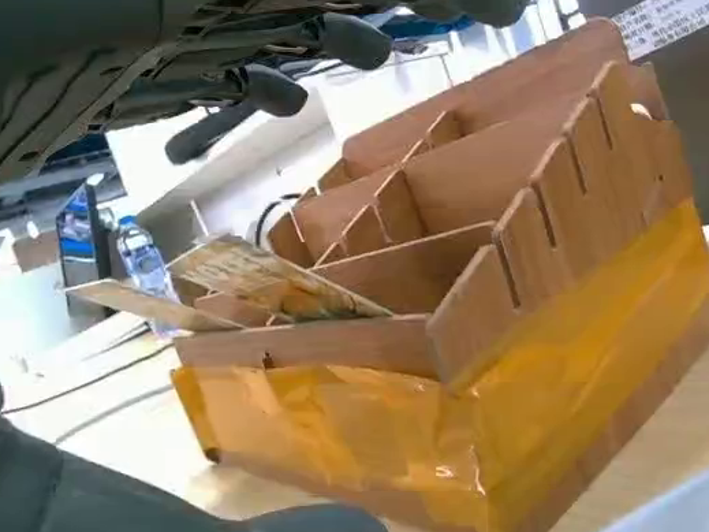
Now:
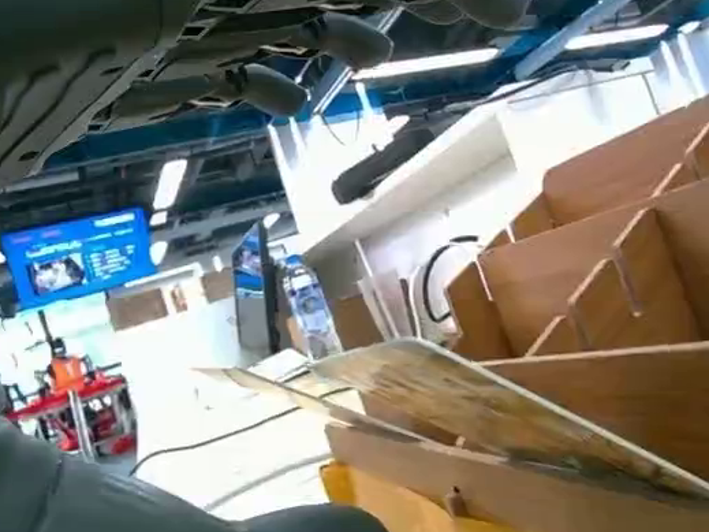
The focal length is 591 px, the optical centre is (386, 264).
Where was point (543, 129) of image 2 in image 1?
[356, 100]
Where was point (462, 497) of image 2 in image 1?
[270, 357]
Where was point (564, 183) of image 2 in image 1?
[356, 151]
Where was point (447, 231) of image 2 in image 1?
[277, 190]
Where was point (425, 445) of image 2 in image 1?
[246, 330]
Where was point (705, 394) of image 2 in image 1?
[400, 275]
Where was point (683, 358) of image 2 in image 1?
[388, 256]
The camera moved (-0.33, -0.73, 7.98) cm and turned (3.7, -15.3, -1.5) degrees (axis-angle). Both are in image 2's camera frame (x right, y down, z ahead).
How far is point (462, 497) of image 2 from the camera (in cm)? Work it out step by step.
Same point in image 1: (270, 357)
Lens distortion: small
With the camera's turn undone = (270, 357) rotated by (-3.7, 15.3, 1.5) degrees = (426, 394)
Disparity in y = 394 - 497 = -103 px
Pixels from centre = 394 - 264 = 130 px
Depth = (focal length * move down - pixels from centre * move ahead) / disparity = (591 * (-0.73) - 130 * 7.98) / (-103) = (-431.43 - 1037.4) / (-103) = -1468.83 / (-103) = 14.3 cm
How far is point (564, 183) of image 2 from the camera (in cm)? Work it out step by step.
Same point in image 1: (356, 151)
Lens distortion: small
With the camera's turn undone = (356, 151) rotated by (-3.7, 15.3, 1.5) degrees = (518, 190)
Disparity in x = 518 - 564 = -46 px
Pixels from centre = 518 - 386 = 132 px
Depth = (focal length * move right - pixels from centre * move ahead) / disparity = (591 * (-0.33) - 132 * 7.98) / (-46) = (-195.03 - 1053.36) / (-46) = -1248.39 / (-46) = 27.1 cm
